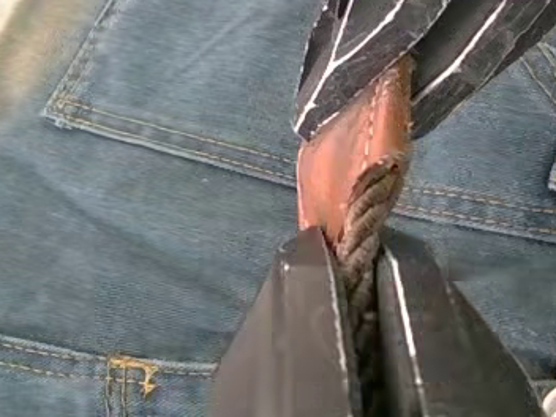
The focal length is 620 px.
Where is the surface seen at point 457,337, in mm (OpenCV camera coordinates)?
(19, 14, 67)

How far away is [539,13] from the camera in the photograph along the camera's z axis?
0.082 meters

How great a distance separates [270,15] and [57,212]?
11.0cm

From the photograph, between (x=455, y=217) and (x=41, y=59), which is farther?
(x=41, y=59)

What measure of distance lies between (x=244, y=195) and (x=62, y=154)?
74 millimetres

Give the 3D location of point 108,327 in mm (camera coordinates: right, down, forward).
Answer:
(-57, 40, 212)

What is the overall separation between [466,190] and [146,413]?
0.125m

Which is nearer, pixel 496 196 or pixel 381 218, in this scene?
pixel 381 218

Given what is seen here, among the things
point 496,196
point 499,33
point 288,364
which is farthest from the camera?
point 496,196

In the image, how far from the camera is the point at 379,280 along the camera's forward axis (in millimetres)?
76

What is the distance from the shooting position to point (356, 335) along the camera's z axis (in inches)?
2.96

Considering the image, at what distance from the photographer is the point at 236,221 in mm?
217

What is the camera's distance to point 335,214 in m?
0.085

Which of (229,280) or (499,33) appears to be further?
(229,280)

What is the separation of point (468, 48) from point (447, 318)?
40mm

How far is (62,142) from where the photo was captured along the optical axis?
0.241 meters

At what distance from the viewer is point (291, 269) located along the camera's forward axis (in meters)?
0.074

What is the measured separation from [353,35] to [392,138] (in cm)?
1.9

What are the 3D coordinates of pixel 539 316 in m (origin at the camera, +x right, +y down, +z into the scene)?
(0.078, 0.033, 0.185)

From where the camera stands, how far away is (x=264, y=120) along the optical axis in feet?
0.750

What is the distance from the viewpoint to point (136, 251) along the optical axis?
0.720 ft

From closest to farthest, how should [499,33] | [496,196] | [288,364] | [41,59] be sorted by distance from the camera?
[288,364] < [499,33] < [496,196] < [41,59]
